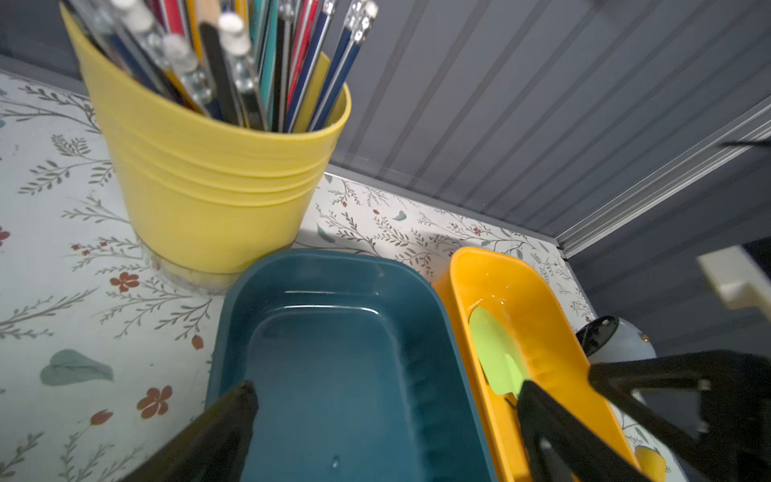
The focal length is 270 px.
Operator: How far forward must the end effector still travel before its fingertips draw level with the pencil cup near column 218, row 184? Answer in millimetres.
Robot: 55
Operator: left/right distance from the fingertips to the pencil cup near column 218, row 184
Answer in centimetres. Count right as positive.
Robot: -7.4
